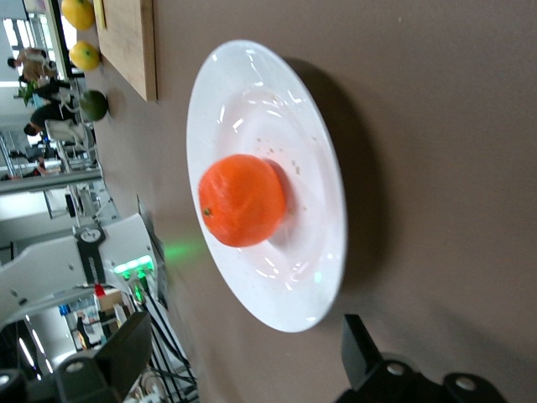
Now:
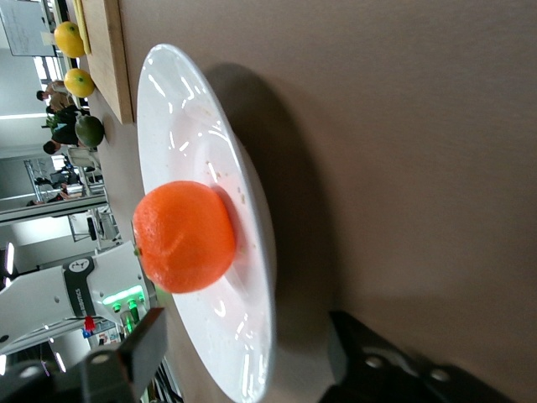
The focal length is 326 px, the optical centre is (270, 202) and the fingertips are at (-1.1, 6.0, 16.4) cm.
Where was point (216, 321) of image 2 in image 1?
[257, 274]
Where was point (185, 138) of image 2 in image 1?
[239, 117]
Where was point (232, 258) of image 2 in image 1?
[281, 219]
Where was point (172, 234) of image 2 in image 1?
[243, 196]
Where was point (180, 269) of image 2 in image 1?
[247, 225]
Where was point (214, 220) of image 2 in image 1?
[272, 187]
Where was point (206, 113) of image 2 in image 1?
[271, 97]
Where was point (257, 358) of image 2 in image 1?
[304, 300]
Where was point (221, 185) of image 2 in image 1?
[273, 159]
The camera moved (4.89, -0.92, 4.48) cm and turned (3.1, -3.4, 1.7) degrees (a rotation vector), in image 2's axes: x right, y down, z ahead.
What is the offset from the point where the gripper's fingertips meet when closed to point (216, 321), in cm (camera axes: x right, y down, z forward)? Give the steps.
In image 1: (257, 274)
Lens distortion: small
Corrected for the turn = (257, 274) rotated by (-3.1, 3.4, -1.7) degrees = (279, 293)
Disparity in x = 279 - 216 = 63 px
Pixels from centre = 279 - 270 = 9 px
Depth = (focal length × move right - pixels from centre × move ahead) / disparity = (326 × 4.89 - 9 × 4.48) / 63 = (1594.14 - 40.32) / 63 = 1553.82 / 63 = 24.7 cm
Right of the camera = (x - centre x) × depth / focal length = (216 - 270) × 24.7 / 326 = -4.1 cm
Down from the camera = (y - centre y) × depth / focal length = (321 - 202) × 24.7 / 326 = 9.0 cm
From the fingertips = (right, down, depth) - fingertips = (-4.1, 9.0, 24.7) - (-1.1, 6.0, 16.4) = (-3.0, 3.0, 8.3) cm
Between the fingers? no
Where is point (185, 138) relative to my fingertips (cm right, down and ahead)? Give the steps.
In image 1: (239, 117)
Lens distortion: small
Corrected for the turn = (239, 117) rotated by (-3.1, 3.4, -1.7) degrees = (256, 137)
Disparity in x = 256 - 185 = 71 px
Pixels from centre = 256 - 270 = -14 px
Depth = (focal length × move right - pixels from centre × move ahead) / disparity = (326 × 4.89 - (-14) × 4.48) / 71 = (1594.14 - (-62.72)) / 71 = 1656.86 / 71 = 23.3 cm
Right of the camera = (x - centre x) × depth / focal length = (185 - 270) × 23.3 / 326 = -6.1 cm
Down from the camera = (y - centre y) × depth / focal length = (138 - 202) × 23.3 / 326 = -4.6 cm
From the fingertips = (right, down, depth) - fingertips = (-6.1, -4.6, 23.3) - (-1.1, 6.0, 16.4) = (-5.0, -10.6, 6.9) cm
Between the fingers? no
